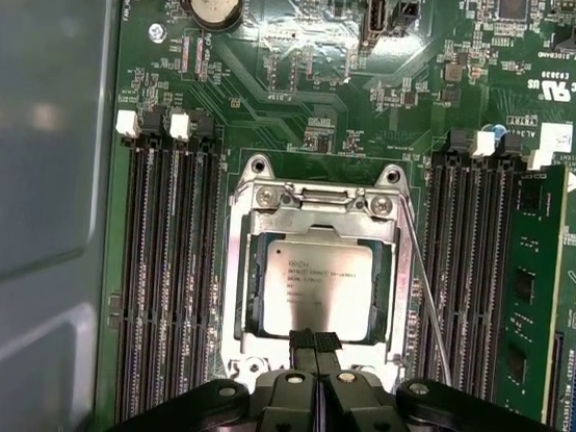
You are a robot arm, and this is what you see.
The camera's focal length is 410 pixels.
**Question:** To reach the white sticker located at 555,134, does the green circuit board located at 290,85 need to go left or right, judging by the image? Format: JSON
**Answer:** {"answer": "right"}

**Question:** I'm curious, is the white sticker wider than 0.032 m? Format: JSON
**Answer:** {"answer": false}

